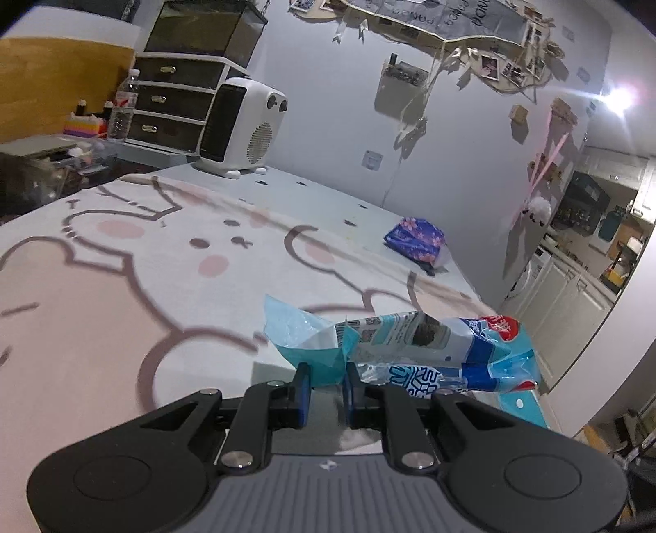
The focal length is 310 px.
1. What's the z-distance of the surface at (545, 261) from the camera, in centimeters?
212.5 centimeters.
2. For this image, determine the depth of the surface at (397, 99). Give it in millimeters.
767 millimeters.
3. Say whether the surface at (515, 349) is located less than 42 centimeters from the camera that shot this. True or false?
True.
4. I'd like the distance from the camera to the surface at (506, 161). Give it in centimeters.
79.5 centimeters.
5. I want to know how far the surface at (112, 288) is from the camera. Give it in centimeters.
21.8 centimeters.
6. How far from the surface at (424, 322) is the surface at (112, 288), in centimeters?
24.8 centimeters.
